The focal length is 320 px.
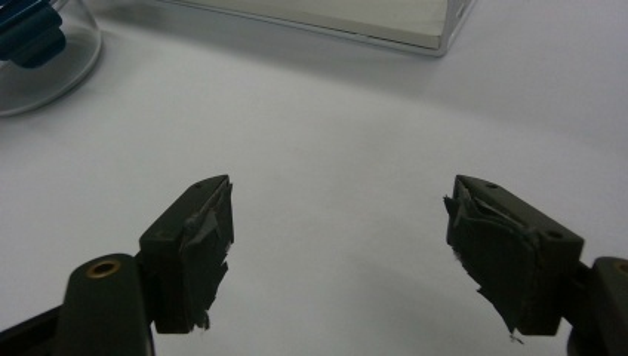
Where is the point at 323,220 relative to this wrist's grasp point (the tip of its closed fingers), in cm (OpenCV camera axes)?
(-0.4, 1.6, 5.7)

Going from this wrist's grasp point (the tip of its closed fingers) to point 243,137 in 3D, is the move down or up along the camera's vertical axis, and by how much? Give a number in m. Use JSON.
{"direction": "up", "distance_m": 0.033}

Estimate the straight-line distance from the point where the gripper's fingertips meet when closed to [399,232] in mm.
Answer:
61

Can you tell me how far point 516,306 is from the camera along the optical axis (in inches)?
2.79

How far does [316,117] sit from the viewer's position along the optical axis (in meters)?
0.208

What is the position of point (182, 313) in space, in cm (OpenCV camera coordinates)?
(-2.8, 2.9, 6.9)

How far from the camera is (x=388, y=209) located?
16.6cm

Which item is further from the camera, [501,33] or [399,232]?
[501,33]

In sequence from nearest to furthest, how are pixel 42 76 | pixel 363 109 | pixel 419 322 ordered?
pixel 419 322, pixel 363 109, pixel 42 76

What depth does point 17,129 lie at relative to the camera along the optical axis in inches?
9.83

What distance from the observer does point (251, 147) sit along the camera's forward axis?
20.3 cm

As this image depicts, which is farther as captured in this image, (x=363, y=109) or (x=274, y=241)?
(x=363, y=109)

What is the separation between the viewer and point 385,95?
0.209m

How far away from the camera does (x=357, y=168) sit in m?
0.183

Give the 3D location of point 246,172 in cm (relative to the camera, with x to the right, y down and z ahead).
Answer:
(-4.0, -0.3, 19.3)

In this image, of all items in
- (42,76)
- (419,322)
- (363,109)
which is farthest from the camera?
(42,76)

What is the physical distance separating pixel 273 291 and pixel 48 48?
0.243 m

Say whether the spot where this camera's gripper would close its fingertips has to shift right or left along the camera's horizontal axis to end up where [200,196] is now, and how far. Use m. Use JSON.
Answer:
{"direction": "left", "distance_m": 0.039}

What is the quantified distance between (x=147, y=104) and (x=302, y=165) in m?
0.139

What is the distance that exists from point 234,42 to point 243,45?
1.1cm

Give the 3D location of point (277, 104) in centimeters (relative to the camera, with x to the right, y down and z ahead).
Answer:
(-2.4, -5.0, 22.0)

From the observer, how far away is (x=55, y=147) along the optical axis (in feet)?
0.758

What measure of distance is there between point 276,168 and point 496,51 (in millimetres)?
167

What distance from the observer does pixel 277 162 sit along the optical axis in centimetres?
19.4

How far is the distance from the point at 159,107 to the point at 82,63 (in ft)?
0.342

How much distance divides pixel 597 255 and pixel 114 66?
35.2 centimetres

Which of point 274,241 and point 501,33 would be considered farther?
point 501,33
